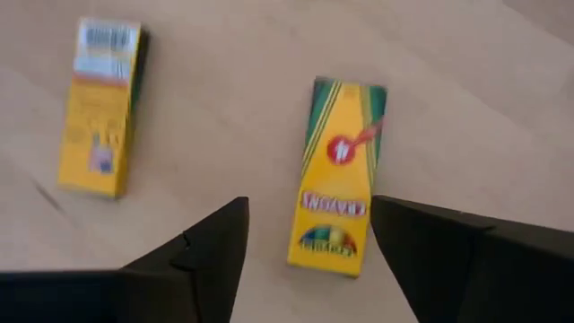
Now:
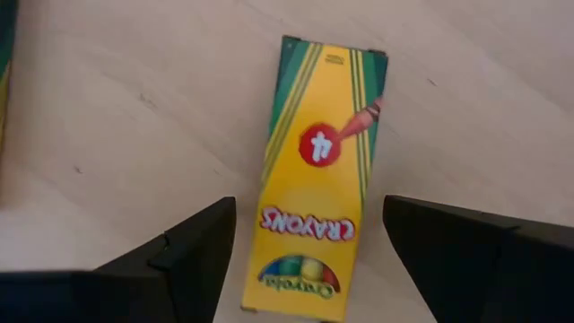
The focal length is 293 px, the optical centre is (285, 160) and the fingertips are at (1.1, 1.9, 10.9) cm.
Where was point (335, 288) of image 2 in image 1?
[354, 250]
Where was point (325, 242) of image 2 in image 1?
[345, 217]
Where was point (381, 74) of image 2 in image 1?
[385, 103]
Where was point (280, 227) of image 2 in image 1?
[314, 205]
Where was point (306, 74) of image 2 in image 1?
[331, 103]
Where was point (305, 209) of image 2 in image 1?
[331, 193]
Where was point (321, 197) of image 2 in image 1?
[342, 185]
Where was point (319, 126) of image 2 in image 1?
[340, 137]
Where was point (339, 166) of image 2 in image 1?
[354, 164]
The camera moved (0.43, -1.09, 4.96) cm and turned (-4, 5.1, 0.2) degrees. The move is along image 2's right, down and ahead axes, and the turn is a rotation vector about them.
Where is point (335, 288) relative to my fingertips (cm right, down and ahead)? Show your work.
In image 1: (354, 250)
Lens distortion: small
Corrected for the turn = (354, 250) rotated by (4, -5.1, -0.2) degrees = (326, 227)
Shift in y = 227 - 288 = -61 px
Pixels from centre = 227 - 160 = 67 px
Depth = (focal length · move down - pixels from centre · move ahead) / shift = (293 · (-1.09) - 67 · 4.96) / (-61) = (-319.37 - 332.32) / (-61) = -651.69 / (-61) = 10.7 cm
Right of the camera = (x - centre x) · depth / focal length = (335 - 285) · 10.7 / 293 = 1.8 cm
Down from the camera = (y - centre y) · depth / focal length = (288 - 160) · 10.7 / 293 = 4.7 cm
From the fingertips = (right, down, depth) - fingertips = (1.8, 4.7, 10.7) - (1.1, 1.9, 10.9) = (0.7, 2.8, -0.2) cm
Between the fingers? no
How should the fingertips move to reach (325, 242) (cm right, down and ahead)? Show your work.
In image 1: (345, 217)
Lens distortion: small
Corrected for the turn = (345, 217) rotated by (4, -5.1, -0.2) degrees = (318, 195)
Shift in y = 195 - 242 = -47 px
Pixels from centre = 195 - 160 = 35 px
Depth = (focal length · move down - pixels from centre · move ahead) / shift = (293 · (-1.09) - 35 · 4.96) / (-47) = (-319.37 - 173.6) / (-47) = -492.97 / (-47) = 10.5 cm
Right of the camera = (x - centre x) · depth / focal length = (325 - 285) · 10.5 / 293 = 1.4 cm
Down from the camera = (y - centre y) · depth / focal length = (242 - 160) · 10.5 / 293 = 2.9 cm
From the fingertips = (right, down, depth) - fingertips = (1.4, 2.9, 10.5) - (1.1, 1.9, 10.9) = (0.3, 1.0, -0.4) cm
Between the fingers? yes
